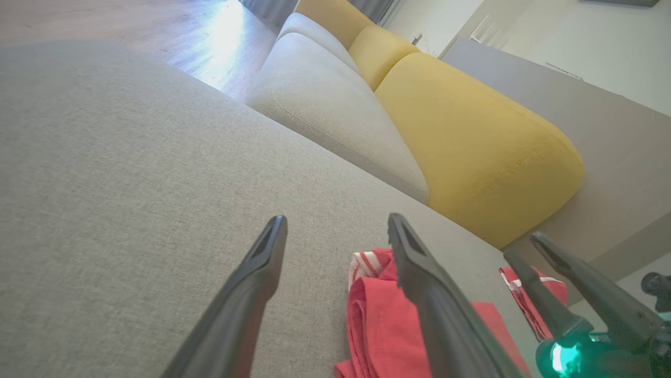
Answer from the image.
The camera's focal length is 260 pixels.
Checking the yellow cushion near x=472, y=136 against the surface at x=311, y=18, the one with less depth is the yellow cushion near x=472, y=136.
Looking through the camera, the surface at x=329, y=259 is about 9.4 inches away.
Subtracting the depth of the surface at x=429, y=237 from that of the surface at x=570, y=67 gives 30.8 inches.
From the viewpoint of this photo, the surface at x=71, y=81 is 8.7 inches away.
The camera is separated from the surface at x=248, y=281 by 3.0 inches.
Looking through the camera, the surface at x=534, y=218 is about 30.2 inches away.
